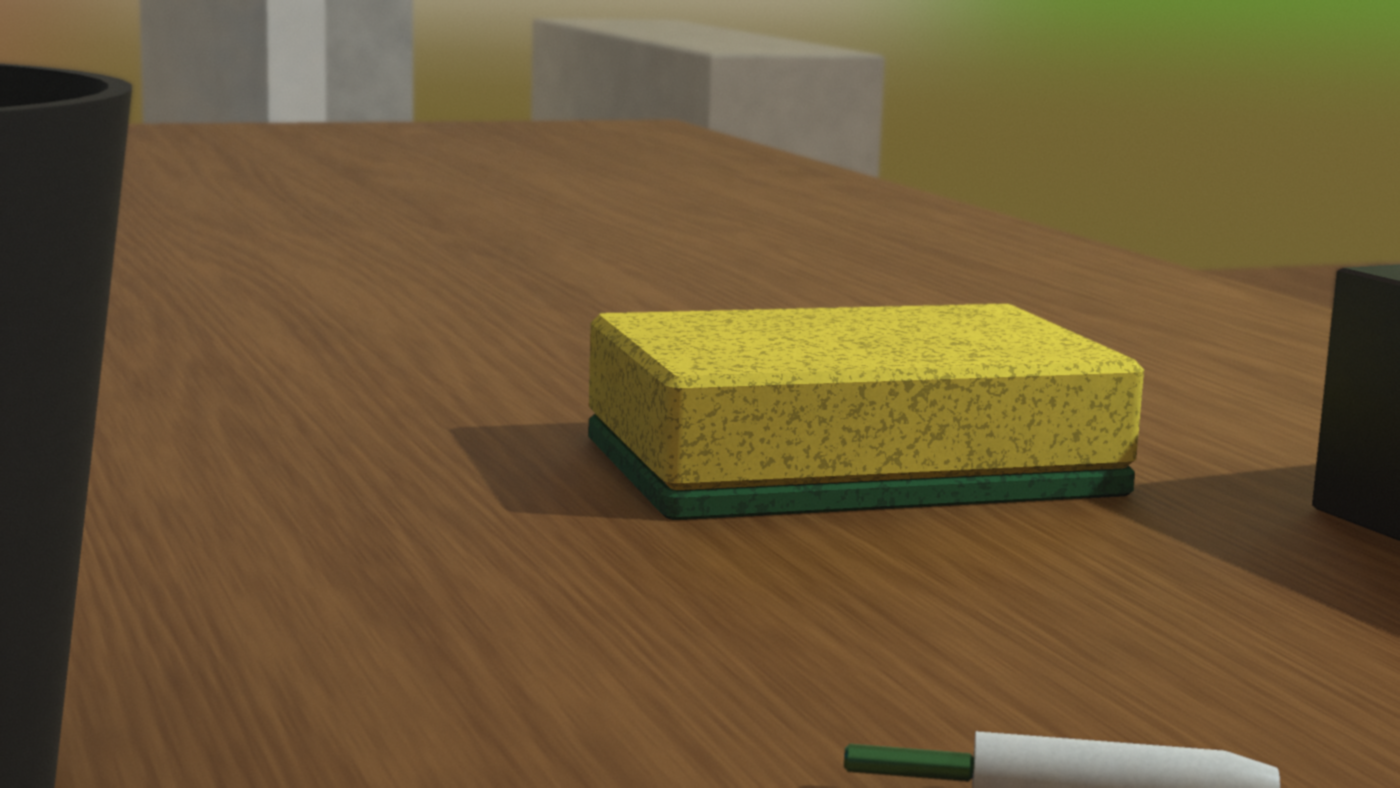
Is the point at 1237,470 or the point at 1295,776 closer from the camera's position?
the point at 1295,776

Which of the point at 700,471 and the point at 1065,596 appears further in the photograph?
the point at 700,471

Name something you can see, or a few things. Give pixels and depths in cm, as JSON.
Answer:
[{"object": "plug", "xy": [1065, 764], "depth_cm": 28.4}]

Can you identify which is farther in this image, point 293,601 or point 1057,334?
point 1057,334

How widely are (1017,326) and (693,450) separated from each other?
0.321 ft

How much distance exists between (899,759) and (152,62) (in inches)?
64.94

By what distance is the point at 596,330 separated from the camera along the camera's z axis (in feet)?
1.531

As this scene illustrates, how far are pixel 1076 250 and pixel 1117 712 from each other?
46.8 cm

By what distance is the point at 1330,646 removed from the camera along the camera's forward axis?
35.9 cm

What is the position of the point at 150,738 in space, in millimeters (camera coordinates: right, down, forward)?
(-80, 50, 303)

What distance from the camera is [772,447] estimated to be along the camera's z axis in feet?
1.378

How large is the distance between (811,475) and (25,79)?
18.6 centimetres

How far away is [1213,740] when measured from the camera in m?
0.316

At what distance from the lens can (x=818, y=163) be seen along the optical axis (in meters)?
1.015

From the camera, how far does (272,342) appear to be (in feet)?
1.874

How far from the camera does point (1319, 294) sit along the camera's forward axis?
5093 mm

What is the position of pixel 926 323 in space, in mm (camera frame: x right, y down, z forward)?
(51, -16, 474)

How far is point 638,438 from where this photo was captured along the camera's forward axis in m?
0.435
